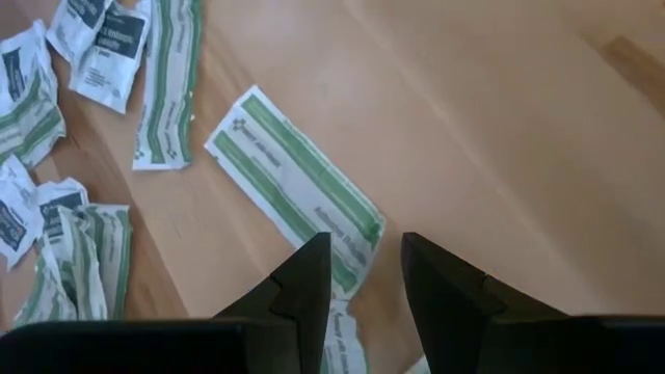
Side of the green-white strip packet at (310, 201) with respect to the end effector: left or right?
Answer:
left
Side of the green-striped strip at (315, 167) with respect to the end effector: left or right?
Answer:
left
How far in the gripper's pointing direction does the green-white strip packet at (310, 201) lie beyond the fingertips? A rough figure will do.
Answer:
~0.02 m
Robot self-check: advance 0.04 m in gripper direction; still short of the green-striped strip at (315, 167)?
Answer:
nope
